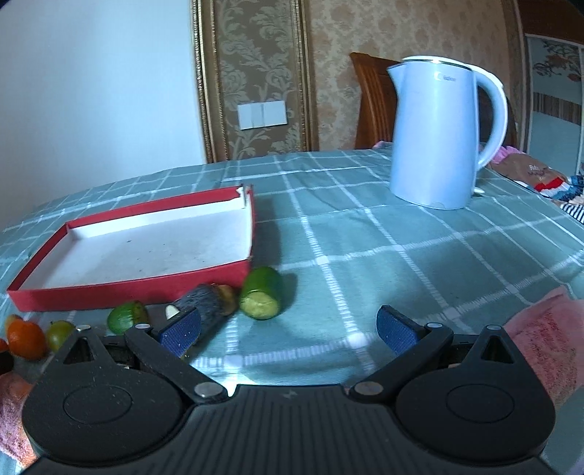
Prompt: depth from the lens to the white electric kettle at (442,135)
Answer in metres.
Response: It's about 0.325 metres away.

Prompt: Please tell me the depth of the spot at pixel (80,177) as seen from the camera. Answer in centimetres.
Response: That's 76.1 centimetres.

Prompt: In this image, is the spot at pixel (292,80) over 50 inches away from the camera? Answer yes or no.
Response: No

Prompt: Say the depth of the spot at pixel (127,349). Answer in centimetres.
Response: Its depth is about 7.5 centimetres.

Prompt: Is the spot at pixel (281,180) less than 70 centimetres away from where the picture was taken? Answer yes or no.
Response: Yes

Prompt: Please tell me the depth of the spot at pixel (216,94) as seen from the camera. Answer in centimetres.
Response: Approximately 76.8 centimetres.

